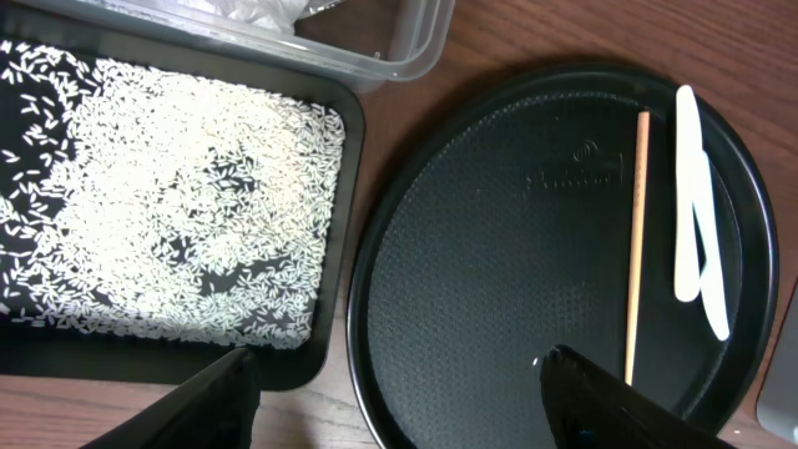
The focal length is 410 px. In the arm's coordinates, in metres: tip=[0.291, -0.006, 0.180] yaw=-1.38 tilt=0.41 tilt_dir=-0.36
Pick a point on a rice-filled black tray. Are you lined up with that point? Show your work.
Rice-filled black tray: at (84, 348)
Going straight down, the gripper lands at: (341, 245)
Offset right in the picture ≈ -0.156 m
Offset up in the picture ≈ -0.059 m
Picture right, in the arm's axes = (cos(yaw), sin(yaw)) = (cos(-1.38), sin(-1.38)) = (0.190, -0.982)
Picture up, in the arm's axes = (-sin(yaw), cos(yaw)) = (0.982, 0.190)
Move = offset right * picture right + offset up * picture up = -0.156 * (0.190, -0.982) + (-0.059) * (0.982, 0.190) = (-0.088, 0.142) m
New position = tip + move = (0.291, -0.006) + (-0.088, 0.142) = (0.203, 0.136) m
Length of the move = sqrt((-0.088)^2 + 0.142^2) = 0.167 m
Lined up (within 0.02 m)? 0.167 >= 0.02, so no
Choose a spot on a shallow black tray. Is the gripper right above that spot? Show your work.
Shallow black tray: at (40, 351)
Going straight down, the gripper lands at: (341, 245)
Offset right in the picture ≈ -0.177 m
Offset up in the picture ≈ -0.057 m
Picture right, in the arm's axes = (cos(yaw), sin(yaw)) = (cos(-1.38), sin(-1.38)) = (0.190, -0.982)
Picture up, in the arm's axes = (-sin(yaw), cos(yaw)) = (0.982, 0.190)
Move = offset right * picture right + offset up * picture up = -0.177 * (0.190, -0.982) + (-0.057) * (0.982, 0.190) = (-0.090, 0.163) m
New position = tip + move = (0.291, -0.006) + (-0.090, 0.163) = (0.201, 0.157) m
Length of the move = sqrt((-0.090)^2 + 0.163^2) = 0.186 m
Lined up (within 0.02 m)? 0.186 >= 0.02, so no
